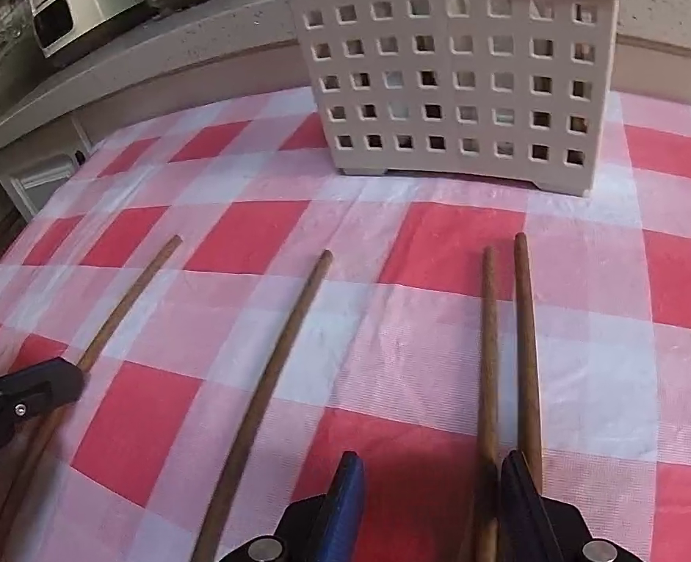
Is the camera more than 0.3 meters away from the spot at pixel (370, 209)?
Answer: no
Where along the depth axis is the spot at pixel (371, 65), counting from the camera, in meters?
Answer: Its depth is about 0.199 meters.
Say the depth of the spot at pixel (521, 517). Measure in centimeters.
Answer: Somewhere near 8.3 centimeters.
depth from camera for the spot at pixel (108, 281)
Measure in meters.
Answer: Close to 0.256 meters.
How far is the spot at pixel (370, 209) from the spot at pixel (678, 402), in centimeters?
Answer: I'd say 16.6 centimeters.
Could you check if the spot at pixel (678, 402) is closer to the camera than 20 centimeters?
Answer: yes
